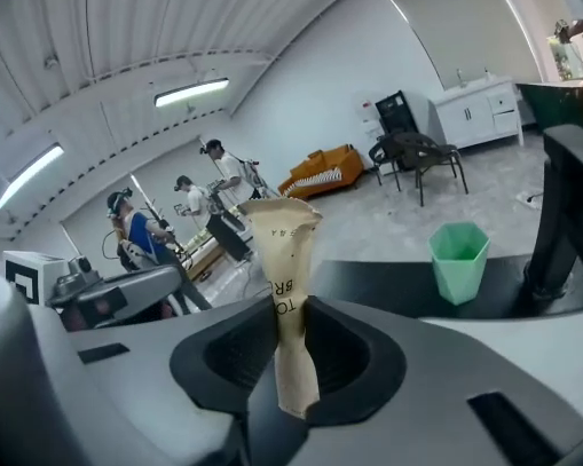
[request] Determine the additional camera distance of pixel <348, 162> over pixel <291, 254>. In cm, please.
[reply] ~242.0 cm
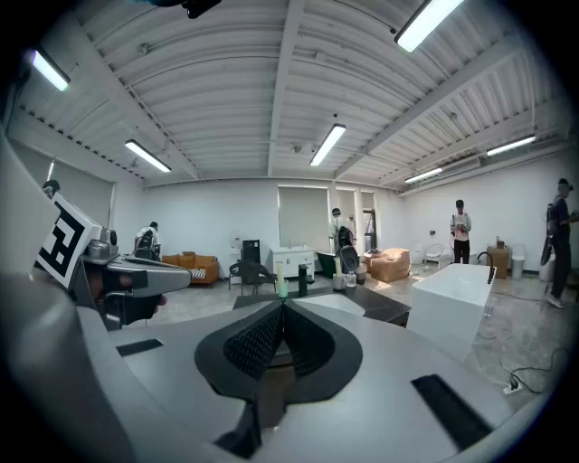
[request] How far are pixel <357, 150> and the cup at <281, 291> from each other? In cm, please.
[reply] ~317.6 cm
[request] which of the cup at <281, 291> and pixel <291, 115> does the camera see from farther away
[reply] pixel <291, 115>
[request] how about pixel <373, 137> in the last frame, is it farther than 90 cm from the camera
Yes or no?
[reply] yes
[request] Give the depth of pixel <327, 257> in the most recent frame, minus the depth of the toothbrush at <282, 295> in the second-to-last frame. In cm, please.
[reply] 314.3 cm
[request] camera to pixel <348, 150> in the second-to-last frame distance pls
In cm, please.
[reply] ~267.1 cm
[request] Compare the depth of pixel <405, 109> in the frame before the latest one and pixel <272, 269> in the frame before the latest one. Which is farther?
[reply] pixel <405, 109> in the frame before the latest one
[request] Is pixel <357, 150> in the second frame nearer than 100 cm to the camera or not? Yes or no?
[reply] no
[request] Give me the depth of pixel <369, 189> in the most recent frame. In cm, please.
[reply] ~421.6 cm
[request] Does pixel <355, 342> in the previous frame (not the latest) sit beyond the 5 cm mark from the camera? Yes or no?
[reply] yes
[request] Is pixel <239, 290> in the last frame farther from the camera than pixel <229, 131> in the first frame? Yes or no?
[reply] no
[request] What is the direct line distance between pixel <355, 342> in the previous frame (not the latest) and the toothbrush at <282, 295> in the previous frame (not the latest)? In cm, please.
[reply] ~4.9 cm
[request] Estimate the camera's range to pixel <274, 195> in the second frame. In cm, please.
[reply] ~363.4 cm
